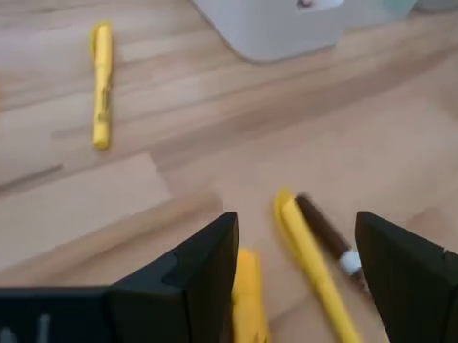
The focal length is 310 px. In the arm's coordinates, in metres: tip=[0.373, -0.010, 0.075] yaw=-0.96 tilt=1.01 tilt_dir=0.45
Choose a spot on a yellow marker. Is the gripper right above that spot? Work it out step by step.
Yellow marker: pixel (304, 256)
Going straight down, the gripper lands at: (258, 286)
Error right in the picture ≈ 0.028 m
Error up in the picture ≈ 0.021 m
Picture right, in the arm's axes = (cos(yaw), sin(yaw)) = (cos(-0.96), sin(-0.96)) = (0.574, -0.819)
Picture up, in the arm's axes = (-sin(yaw), cos(yaw)) = (0.819, 0.574)
Move = error right · picture right + error up · picture up = 0.028 · (0.574, -0.819) + 0.021 · (0.819, 0.574) = (0.033, -0.011) m
New position = tip + move = (0.373, -0.010) + (0.033, -0.011) = (0.406, -0.021) m
Distance to move = √(0.033² + (-0.011)²) = 0.035 m
Lined up (within 0.02 m)? 0.035 ≥ 0.02, so no
